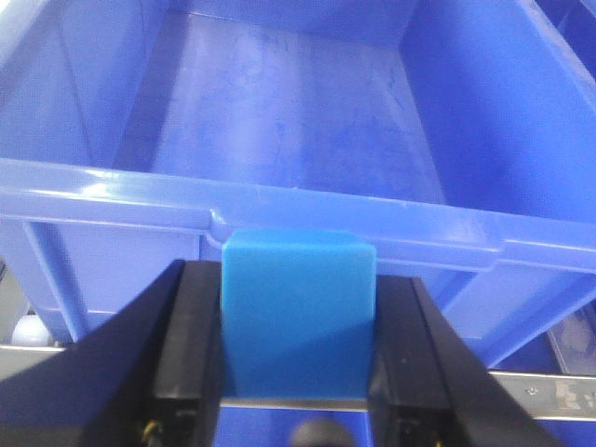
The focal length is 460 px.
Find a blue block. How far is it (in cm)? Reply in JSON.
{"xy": [299, 286], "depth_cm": 9.8}
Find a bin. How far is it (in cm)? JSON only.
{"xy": [425, 128], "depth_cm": 51.9}
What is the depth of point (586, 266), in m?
0.208
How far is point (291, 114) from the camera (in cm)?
50.0
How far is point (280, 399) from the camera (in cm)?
10.9
